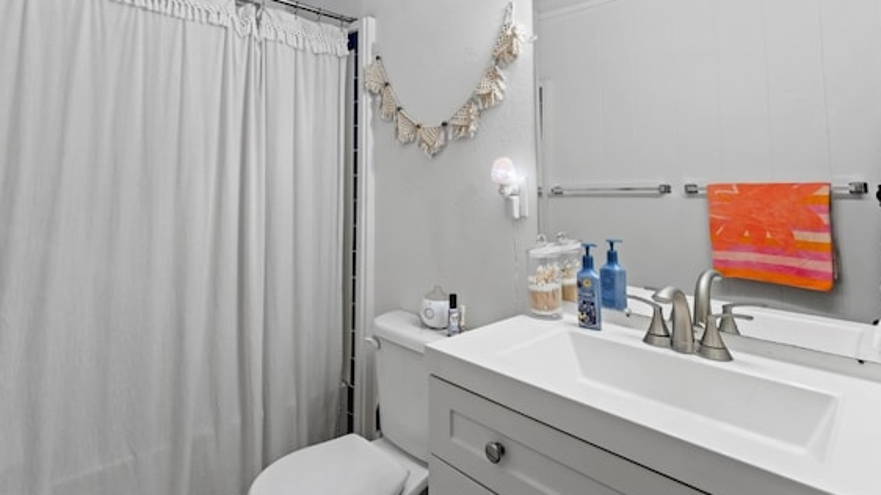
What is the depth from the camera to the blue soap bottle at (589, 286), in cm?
112.3
